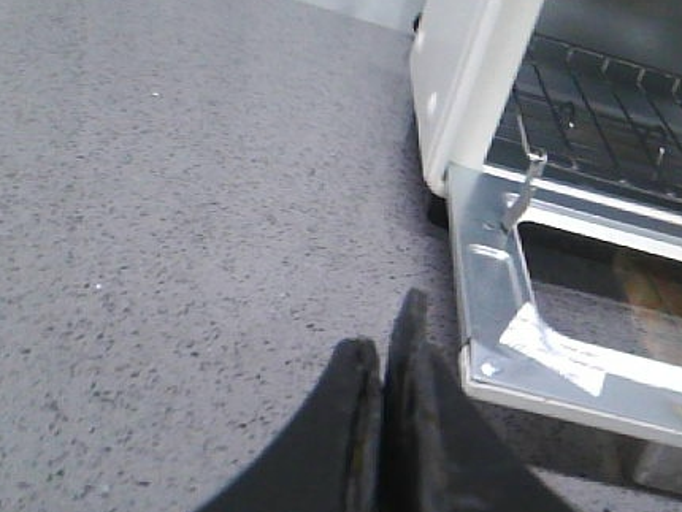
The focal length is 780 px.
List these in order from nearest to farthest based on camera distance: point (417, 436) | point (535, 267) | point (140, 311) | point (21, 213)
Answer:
point (417, 436)
point (140, 311)
point (21, 213)
point (535, 267)

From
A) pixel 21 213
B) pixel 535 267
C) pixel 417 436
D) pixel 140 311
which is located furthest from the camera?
pixel 535 267

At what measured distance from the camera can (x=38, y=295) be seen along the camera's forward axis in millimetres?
290

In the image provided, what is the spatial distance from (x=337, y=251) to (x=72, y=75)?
0.206 meters

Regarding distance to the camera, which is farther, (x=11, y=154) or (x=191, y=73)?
(x=191, y=73)

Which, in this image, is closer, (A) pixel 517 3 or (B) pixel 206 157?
(A) pixel 517 3

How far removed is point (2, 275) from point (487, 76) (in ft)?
0.719

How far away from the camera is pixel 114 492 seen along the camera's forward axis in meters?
0.227

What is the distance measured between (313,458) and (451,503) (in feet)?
0.054

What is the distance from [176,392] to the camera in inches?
10.45

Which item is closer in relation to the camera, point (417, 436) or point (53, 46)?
point (417, 436)

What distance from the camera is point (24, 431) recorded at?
0.237 metres

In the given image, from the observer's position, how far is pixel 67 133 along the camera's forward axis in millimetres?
399

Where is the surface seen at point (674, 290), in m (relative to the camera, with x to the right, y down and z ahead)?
(0.183, 0.019, 0.419)

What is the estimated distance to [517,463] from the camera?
8.4 centimetres

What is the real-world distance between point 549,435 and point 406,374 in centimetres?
20.0

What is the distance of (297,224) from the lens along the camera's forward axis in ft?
1.245

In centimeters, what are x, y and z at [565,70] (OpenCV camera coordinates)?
(17.1, -14.1, 57.9)

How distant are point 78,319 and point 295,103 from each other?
0.885 feet

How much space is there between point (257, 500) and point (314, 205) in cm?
33.1

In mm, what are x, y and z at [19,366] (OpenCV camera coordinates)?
(-102, 35, 259)

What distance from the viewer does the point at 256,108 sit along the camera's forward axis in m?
0.490

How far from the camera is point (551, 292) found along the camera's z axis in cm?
38.3
